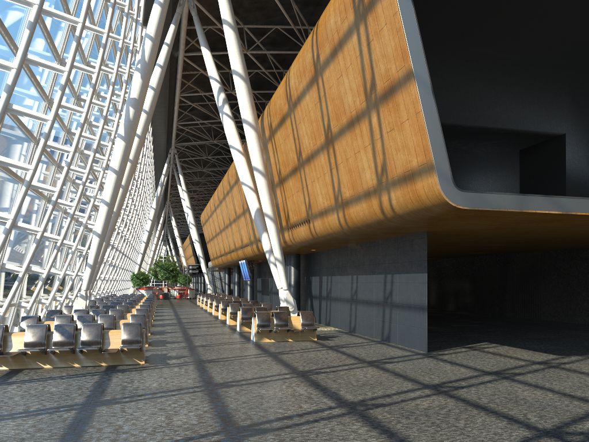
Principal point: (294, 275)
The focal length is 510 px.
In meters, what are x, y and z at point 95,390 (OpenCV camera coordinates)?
(-3.25, 1.86, 8.26)

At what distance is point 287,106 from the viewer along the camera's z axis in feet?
50.1

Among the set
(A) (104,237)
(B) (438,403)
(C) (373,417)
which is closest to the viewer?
(C) (373,417)

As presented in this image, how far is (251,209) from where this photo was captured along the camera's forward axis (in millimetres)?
21105

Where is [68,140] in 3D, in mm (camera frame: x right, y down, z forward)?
(-7389, -4447, 16596)

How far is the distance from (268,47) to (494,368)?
2990 cm

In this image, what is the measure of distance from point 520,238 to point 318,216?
19.4 ft

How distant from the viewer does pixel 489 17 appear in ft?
41.6

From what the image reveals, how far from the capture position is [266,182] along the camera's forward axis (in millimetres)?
18608

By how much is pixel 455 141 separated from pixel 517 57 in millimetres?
3185

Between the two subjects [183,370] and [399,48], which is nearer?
[399,48]

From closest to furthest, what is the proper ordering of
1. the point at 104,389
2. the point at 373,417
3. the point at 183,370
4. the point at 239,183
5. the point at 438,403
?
the point at 373,417, the point at 438,403, the point at 104,389, the point at 183,370, the point at 239,183

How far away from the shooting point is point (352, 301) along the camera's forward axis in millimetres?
17565

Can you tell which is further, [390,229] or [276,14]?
[276,14]

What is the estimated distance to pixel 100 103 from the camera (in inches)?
634

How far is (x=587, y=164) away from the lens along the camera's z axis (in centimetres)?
1669

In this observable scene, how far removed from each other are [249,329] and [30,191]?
807 cm

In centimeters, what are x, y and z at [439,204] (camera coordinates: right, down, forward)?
(258, -128, 904)

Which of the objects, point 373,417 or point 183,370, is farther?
point 183,370

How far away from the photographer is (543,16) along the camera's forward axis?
12779 millimetres

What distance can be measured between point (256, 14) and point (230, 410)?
2837 cm

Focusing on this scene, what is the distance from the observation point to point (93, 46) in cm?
1655

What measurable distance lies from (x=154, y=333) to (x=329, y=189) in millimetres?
8006
